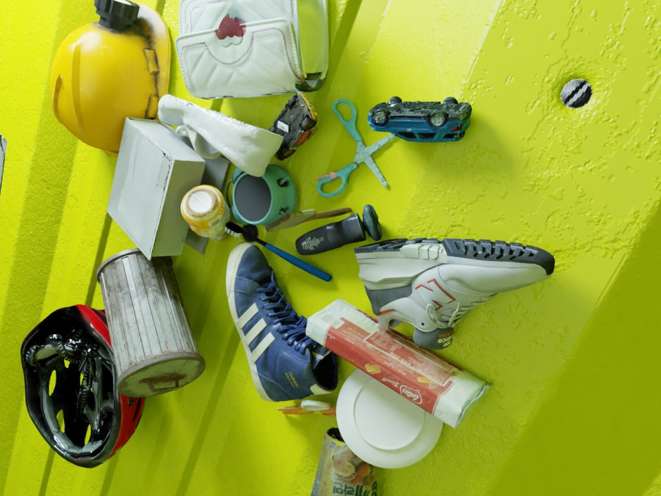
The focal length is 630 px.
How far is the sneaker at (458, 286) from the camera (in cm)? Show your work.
Edges: (359, 271), (553, 271)
Actual span across the line of sight ≈ 22.6 cm
Span in pixels = 553 - 359 = 194 px
Distance from the camera = focal length * actual span / span in pixels = 630 * 22.6 / 194 = 73.4 cm
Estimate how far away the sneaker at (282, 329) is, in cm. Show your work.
Edges: (254, 243), (304, 399)
Actual span across the line of sight ≈ 22.3 cm
Span in pixels = sqrt((304 - 254)^2 + (399 - 243)^2) = 164 px
Distance from the camera = focal length * actual span / span in pixels = 630 * 22.3 / 164 = 85.7 cm
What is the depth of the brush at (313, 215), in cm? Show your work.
Edges: (264, 228), (349, 207)
Actual span across the line of sight ≈ 10.7 cm
Span in pixels = sqrt((349 - 264)^2 + (228 - 207)^2) = 88 px
Distance from the camera = focal length * actual span / span in pixels = 630 * 10.7 / 88 = 76.6 cm
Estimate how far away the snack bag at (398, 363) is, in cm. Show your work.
Edges: (319, 311), (470, 406)
Actual span across the line of sight ≈ 22.1 cm
Span in pixels = sqrt((470 - 319)^2 + (406 - 311)^2) = 178 px
Distance from the camera = focal length * actual span / span in pixels = 630 * 22.1 / 178 = 78.2 cm
